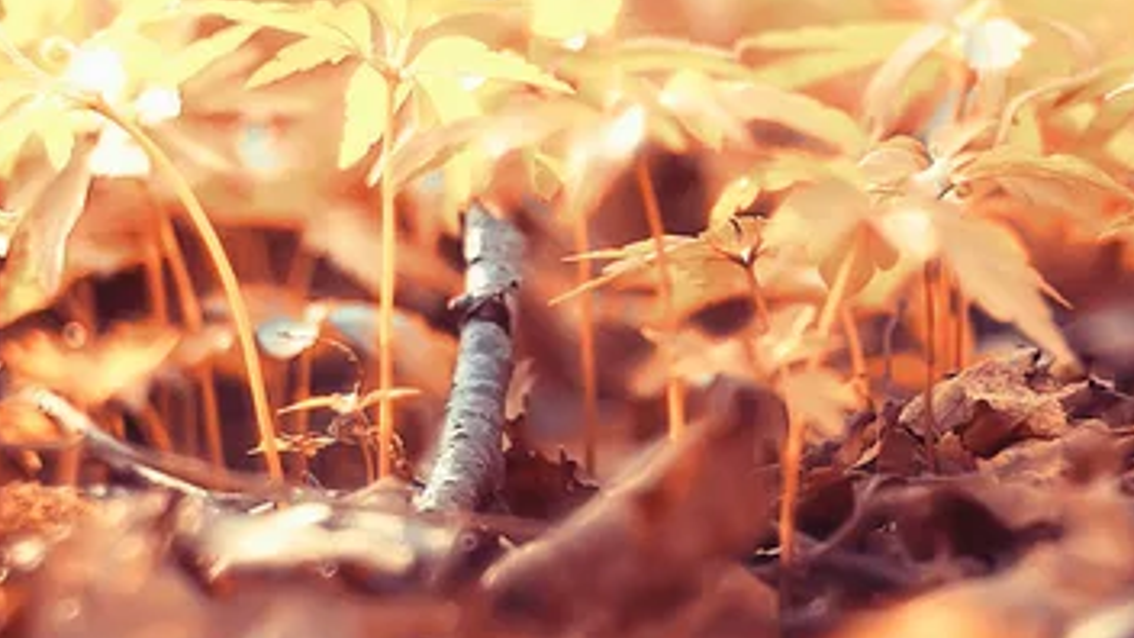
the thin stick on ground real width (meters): 0.011
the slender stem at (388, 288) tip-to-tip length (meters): 0.084
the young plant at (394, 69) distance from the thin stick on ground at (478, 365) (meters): 0.072
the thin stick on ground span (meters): 0.064
